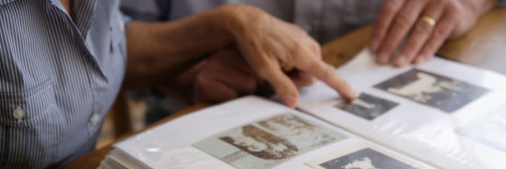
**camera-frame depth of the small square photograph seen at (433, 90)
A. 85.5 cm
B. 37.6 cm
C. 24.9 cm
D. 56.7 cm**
A. 85.5 cm

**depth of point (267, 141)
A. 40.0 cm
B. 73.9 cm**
B. 73.9 cm

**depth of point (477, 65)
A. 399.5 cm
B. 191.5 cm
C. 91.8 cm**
C. 91.8 cm

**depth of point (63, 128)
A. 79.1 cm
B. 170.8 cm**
A. 79.1 cm

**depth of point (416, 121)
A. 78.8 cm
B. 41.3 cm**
A. 78.8 cm

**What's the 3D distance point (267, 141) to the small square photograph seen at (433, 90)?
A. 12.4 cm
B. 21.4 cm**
B. 21.4 cm

